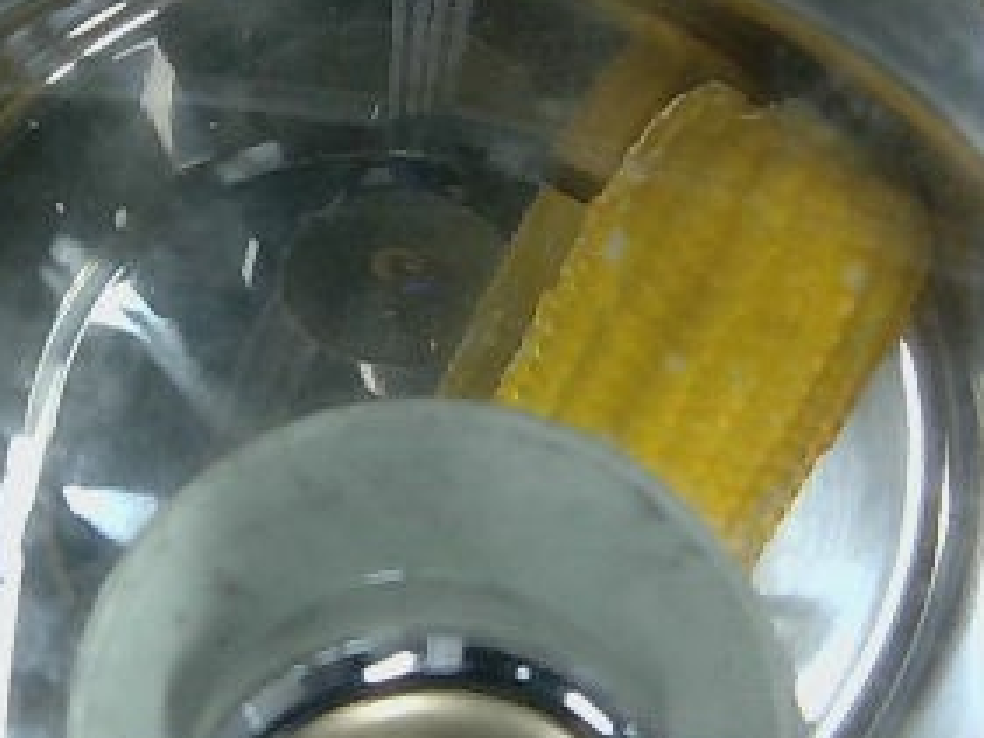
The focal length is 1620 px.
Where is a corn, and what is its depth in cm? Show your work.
Location: (740, 274)
Opposite edges: (585, 211), (856, 391)
Size in the image = √((856 - 585)² + (391 - 211)²) = 325 px
True size ≈ 4.9 cm
Distance from the camera = focal length · true size / size in the image = 1620 · 4.9 / 325 = 24.4 cm
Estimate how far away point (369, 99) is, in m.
0.265
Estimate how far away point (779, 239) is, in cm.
23.2
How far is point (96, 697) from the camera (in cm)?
15.8
